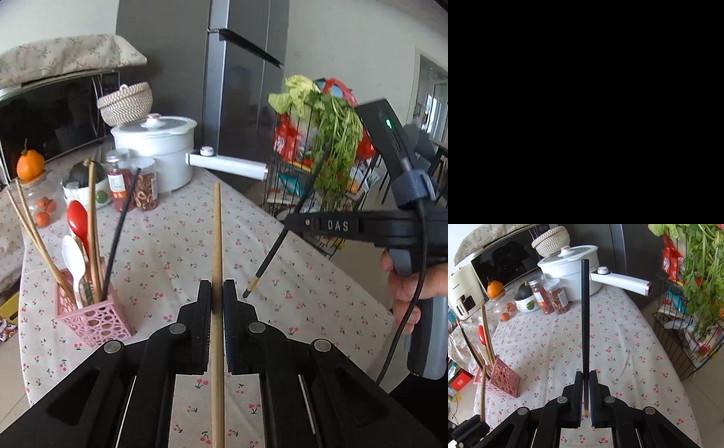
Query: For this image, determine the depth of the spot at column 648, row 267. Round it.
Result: Approximately 62cm.
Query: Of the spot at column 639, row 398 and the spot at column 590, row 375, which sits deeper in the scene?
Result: The spot at column 639, row 398.
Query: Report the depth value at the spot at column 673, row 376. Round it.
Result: Approximately 22cm.
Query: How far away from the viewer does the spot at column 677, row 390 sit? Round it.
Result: Approximately 20cm.
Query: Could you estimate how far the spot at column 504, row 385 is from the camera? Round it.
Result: Approximately 24cm.
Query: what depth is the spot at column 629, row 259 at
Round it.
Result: Approximately 50cm.
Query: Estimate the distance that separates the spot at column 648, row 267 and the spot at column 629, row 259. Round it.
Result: Approximately 21cm.
